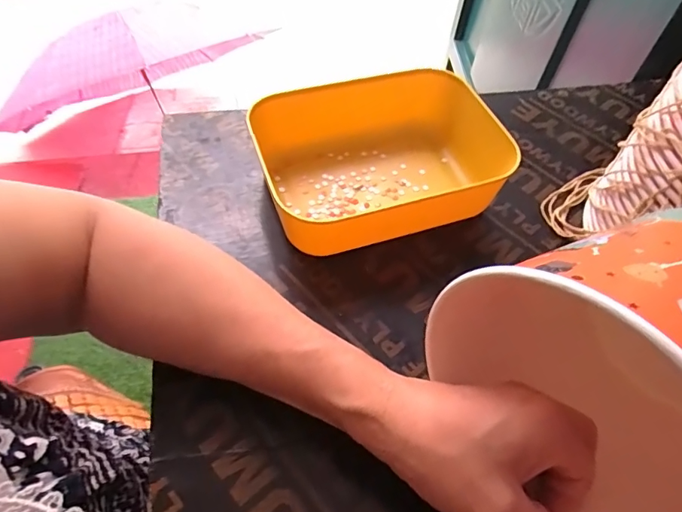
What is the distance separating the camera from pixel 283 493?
26.7 centimetres

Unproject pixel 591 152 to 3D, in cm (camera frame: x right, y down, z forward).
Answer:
(23.9, -9.9, 44.7)

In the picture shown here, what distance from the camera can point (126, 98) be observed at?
2260 mm

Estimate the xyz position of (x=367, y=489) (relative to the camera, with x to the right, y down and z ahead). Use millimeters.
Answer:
(15, 135, 271)

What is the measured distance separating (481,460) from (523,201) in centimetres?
25.8

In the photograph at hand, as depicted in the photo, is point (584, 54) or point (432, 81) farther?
point (584, 54)

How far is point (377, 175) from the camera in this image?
412 mm

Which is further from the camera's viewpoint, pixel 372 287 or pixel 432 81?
pixel 432 81

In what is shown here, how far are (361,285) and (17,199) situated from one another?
22.3 cm

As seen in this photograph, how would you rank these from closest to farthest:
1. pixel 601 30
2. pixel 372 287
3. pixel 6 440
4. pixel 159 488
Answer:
pixel 6 440
pixel 159 488
pixel 372 287
pixel 601 30

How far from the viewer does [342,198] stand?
15.58 inches

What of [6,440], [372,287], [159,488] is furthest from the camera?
[372,287]

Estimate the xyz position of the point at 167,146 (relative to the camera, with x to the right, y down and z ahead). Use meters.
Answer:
(-0.156, -0.099, 0.422)

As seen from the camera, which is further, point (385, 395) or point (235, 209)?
point (235, 209)

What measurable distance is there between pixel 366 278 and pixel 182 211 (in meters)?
0.160

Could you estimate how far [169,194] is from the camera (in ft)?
1.276

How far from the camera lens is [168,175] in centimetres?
40.2

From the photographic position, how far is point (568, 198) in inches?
16.14

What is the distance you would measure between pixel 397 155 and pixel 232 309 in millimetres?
239

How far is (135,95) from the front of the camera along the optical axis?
223.9cm

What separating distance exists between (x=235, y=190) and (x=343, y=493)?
0.814 ft

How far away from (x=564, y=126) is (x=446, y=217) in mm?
207

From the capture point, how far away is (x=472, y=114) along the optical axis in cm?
42.2
